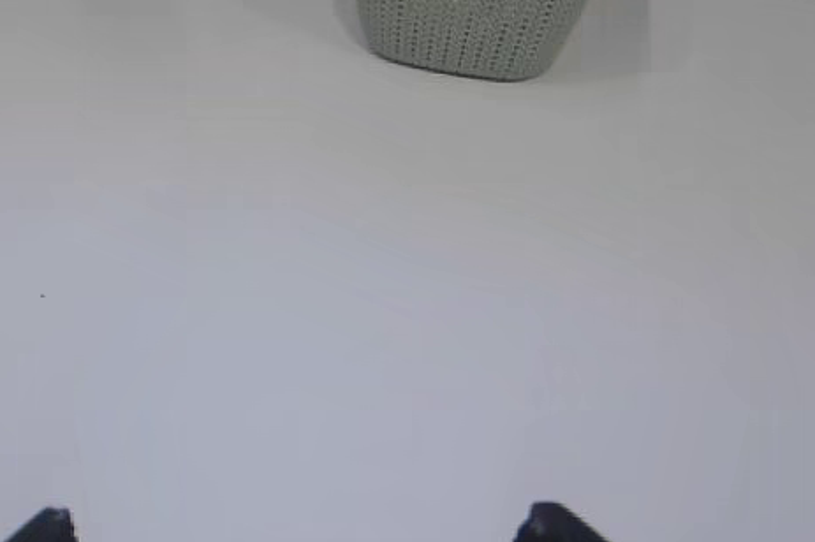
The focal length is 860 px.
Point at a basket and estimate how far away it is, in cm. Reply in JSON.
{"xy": [453, 16], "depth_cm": 50.9}
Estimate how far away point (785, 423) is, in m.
0.395
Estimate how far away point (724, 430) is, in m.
0.391
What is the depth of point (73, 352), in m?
0.404
